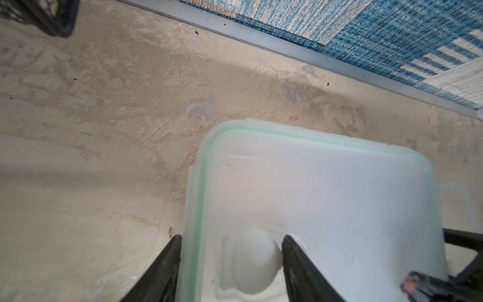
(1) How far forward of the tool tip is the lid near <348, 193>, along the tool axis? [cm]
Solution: ~3.8 centimetres
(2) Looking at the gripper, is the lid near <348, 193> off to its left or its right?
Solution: Right
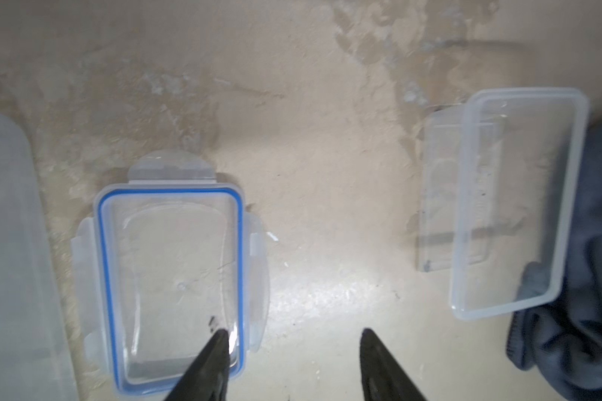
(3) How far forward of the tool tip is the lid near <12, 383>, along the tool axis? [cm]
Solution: ~2.4 centimetres
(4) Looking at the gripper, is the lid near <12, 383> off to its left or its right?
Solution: Left
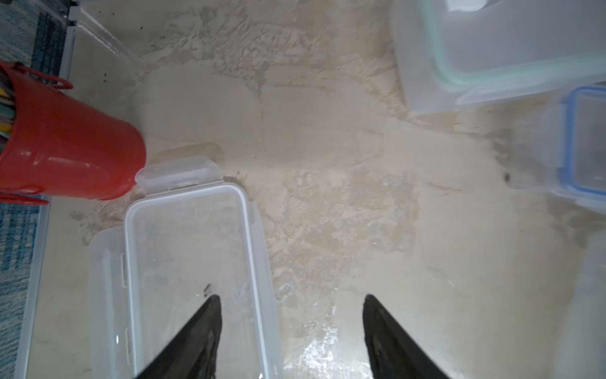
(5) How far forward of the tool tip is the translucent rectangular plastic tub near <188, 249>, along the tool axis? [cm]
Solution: ~11.0 centimetres
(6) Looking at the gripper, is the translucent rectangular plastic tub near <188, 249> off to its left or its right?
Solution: Left
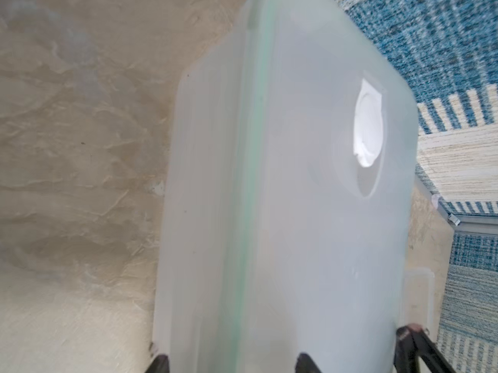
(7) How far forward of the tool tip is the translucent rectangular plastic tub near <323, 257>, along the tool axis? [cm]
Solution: ~3.7 centimetres
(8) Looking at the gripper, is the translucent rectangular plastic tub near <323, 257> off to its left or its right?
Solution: Right
